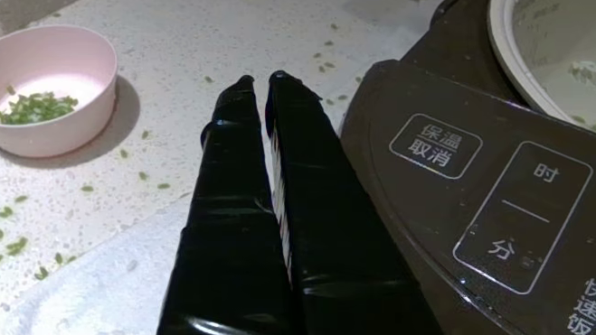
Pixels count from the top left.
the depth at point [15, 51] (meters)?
Depth: 0.434 meters.

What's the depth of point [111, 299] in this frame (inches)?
It's about 13.1 inches away.

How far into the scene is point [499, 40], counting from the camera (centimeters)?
That's 26.9 centimeters.

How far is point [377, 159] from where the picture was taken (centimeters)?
Its depth is about 17.2 centimeters.

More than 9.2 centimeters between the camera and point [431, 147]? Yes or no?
Yes.

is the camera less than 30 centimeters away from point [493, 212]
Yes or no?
Yes.

